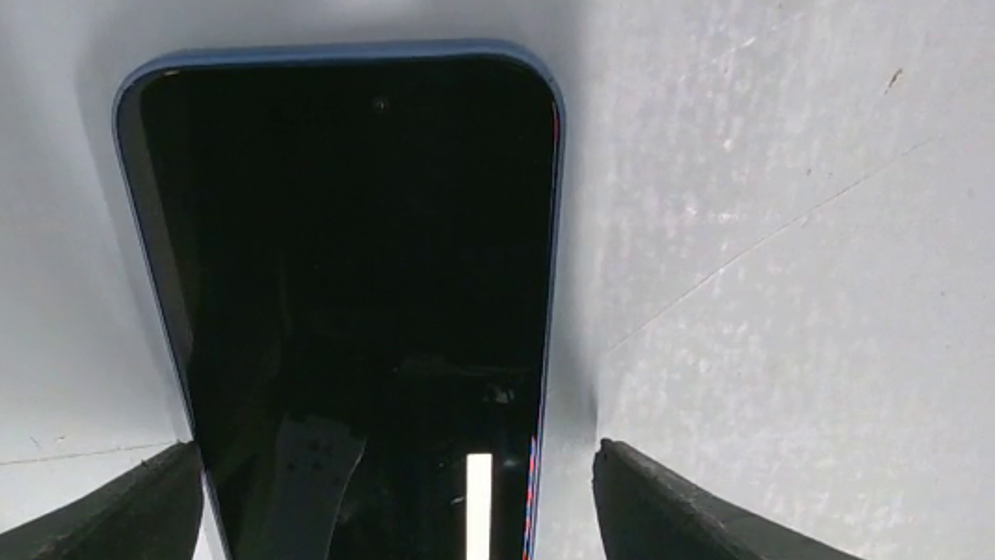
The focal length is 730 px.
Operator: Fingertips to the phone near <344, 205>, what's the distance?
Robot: Approximately 55 millimeters
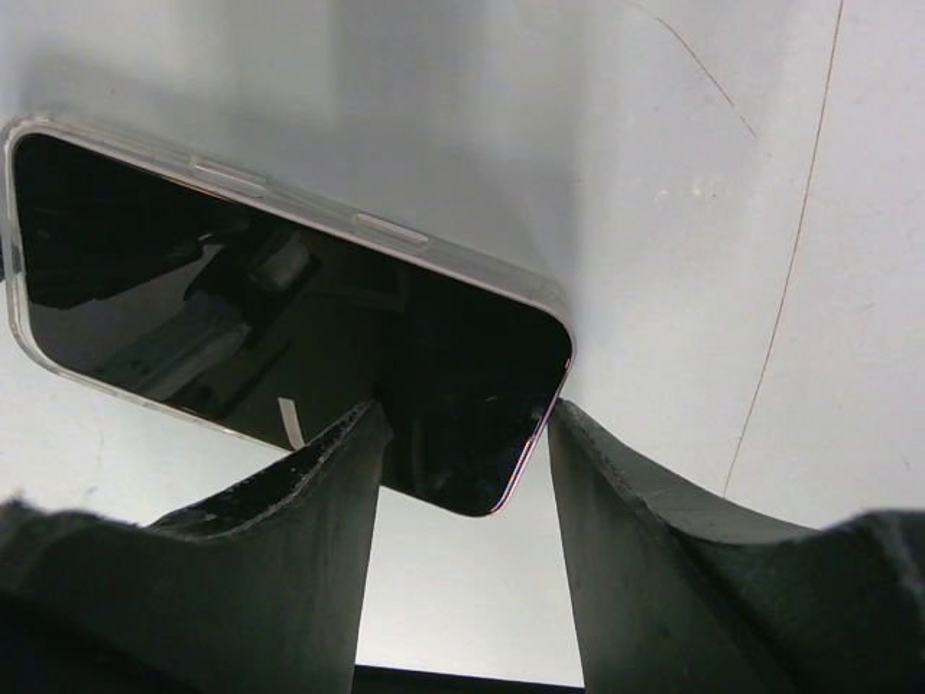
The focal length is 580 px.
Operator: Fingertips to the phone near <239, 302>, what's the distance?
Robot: Approximately 63 millimeters
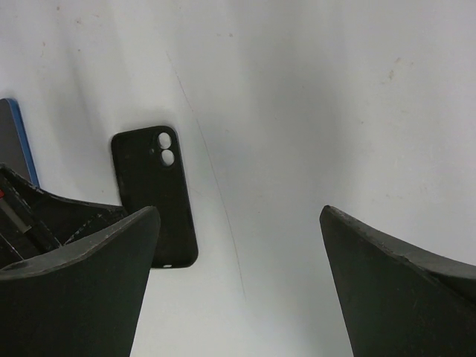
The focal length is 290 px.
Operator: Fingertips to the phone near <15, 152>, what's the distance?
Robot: Approximately 394 millimeters
